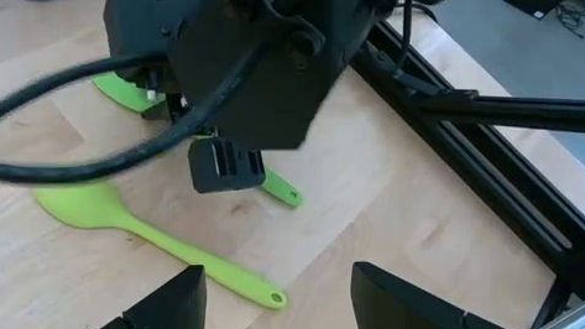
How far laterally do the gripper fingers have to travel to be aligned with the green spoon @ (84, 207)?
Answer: left 12.0 cm
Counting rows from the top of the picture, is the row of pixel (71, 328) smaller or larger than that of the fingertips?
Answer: larger
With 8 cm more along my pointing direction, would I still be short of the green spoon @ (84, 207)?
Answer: yep
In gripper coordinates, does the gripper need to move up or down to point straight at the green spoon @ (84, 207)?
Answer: down
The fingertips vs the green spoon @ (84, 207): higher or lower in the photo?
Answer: lower
